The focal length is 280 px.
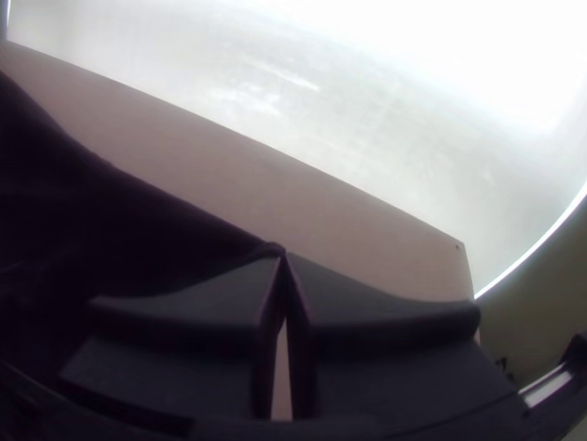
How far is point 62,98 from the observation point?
275 mm

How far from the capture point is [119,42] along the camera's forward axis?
0.407 metres

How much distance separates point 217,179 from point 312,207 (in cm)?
11.0

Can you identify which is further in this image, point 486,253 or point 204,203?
point 486,253

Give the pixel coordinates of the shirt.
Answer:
[98,212]

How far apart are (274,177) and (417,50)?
0.279m

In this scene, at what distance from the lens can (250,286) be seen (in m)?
0.066

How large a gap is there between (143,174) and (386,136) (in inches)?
14.21

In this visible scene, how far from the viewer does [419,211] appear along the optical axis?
1.643ft

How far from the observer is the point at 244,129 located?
0.479 m

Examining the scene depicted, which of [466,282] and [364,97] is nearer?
[466,282]

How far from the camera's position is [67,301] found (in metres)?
0.146

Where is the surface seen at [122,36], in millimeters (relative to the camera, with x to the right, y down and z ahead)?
(-349, -362, 397)

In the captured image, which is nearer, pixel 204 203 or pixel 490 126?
pixel 204 203

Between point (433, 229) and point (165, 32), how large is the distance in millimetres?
559

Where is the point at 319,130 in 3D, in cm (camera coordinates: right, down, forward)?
(4.5, -14.9, 44.8)

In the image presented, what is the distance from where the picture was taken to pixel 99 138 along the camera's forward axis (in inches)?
10.34

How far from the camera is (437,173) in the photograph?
440 millimetres
